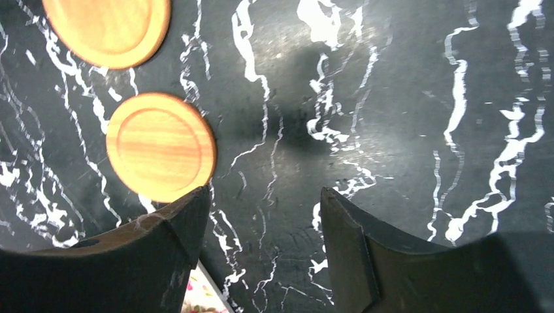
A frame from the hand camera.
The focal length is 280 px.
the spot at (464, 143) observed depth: 8.0 inches
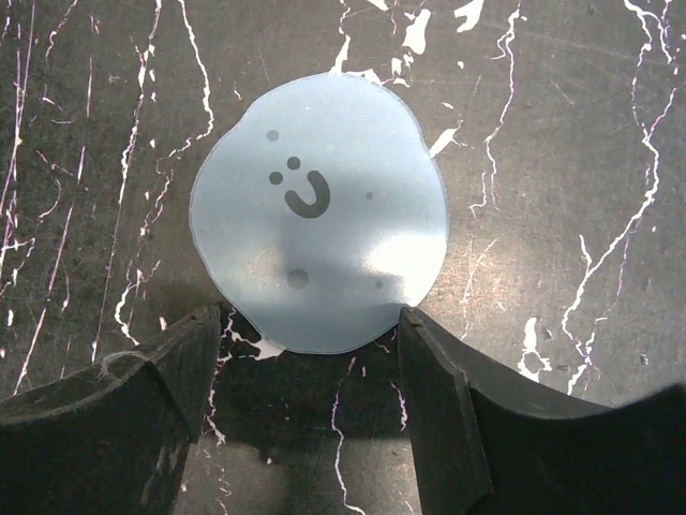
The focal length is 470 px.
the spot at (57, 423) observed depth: 2.3 inches
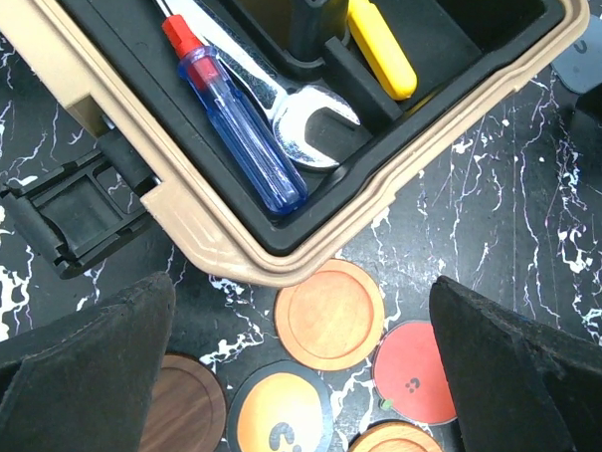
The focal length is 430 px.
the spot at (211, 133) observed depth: 9.1 inches
